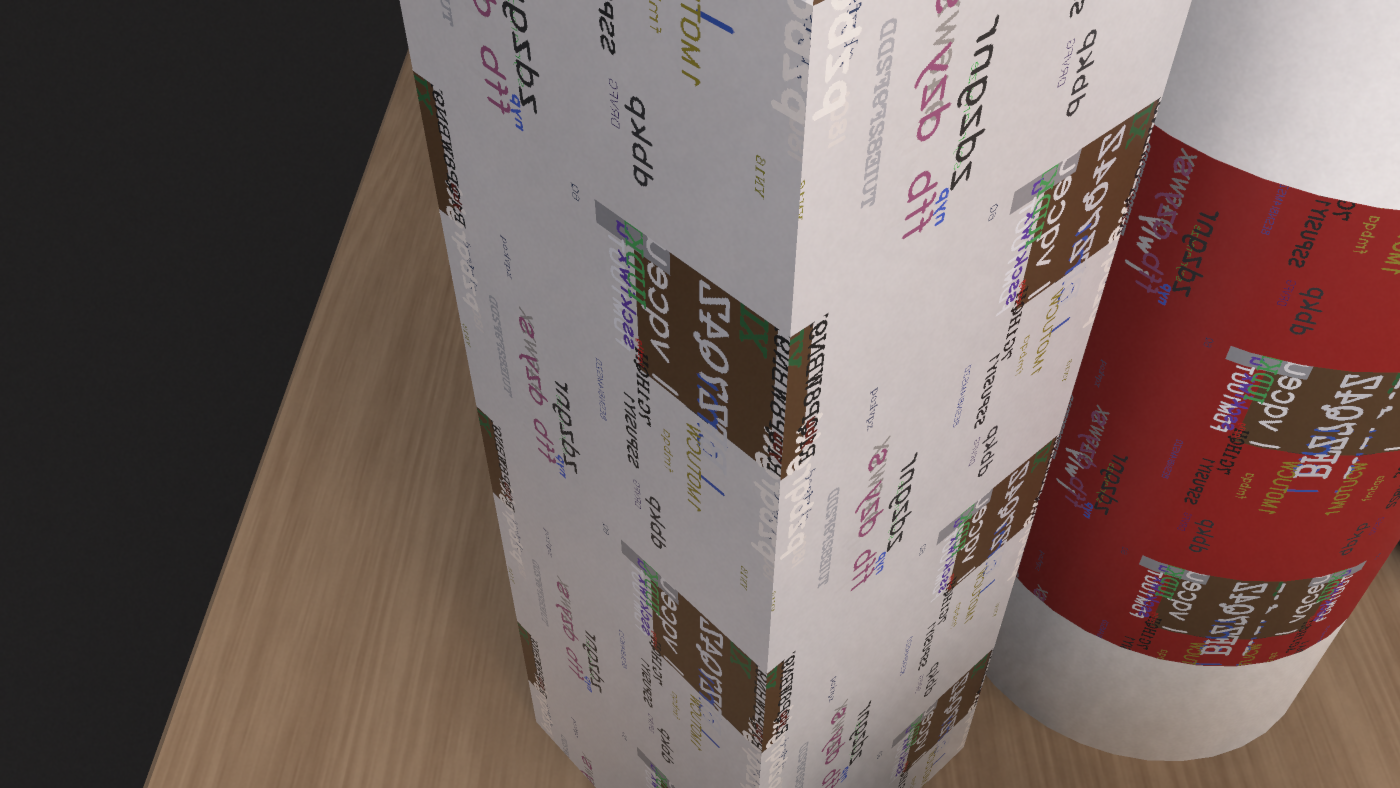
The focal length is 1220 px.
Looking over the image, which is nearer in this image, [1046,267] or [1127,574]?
[1046,267]

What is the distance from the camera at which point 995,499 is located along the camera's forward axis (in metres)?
0.202

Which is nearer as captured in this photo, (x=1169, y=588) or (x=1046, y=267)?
(x=1046, y=267)

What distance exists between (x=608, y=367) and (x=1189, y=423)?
0.107 metres

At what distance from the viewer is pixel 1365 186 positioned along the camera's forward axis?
170mm

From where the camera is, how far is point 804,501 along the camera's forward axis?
151 mm

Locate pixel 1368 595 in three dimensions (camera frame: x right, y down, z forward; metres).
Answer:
(0.171, 0.051, 0.312)

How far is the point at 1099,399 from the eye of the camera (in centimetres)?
22.1

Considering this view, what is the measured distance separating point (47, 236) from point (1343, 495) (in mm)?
1493

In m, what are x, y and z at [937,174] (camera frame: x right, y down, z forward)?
(0.025, -0.023, 0.130)

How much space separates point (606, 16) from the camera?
0.124 metres

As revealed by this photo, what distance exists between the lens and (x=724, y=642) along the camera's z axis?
18.0cm

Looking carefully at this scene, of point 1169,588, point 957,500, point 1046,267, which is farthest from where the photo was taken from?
point 1169,588

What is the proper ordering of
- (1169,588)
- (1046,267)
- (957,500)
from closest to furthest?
(1046,267)
(957,500)
(1169,588)

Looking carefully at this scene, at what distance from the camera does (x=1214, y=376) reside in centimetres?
20.1

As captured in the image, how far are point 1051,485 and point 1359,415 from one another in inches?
2.36

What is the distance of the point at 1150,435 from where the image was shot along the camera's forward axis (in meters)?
0.216

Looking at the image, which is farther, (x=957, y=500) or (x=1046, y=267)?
(x=957, y=500)

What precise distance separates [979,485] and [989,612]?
53 millimetres

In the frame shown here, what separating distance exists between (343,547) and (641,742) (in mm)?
125

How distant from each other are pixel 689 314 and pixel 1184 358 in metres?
0.102

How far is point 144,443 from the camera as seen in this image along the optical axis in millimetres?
1185

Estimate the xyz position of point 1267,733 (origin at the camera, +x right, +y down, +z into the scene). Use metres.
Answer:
(0.132, 0.079, 0.285)
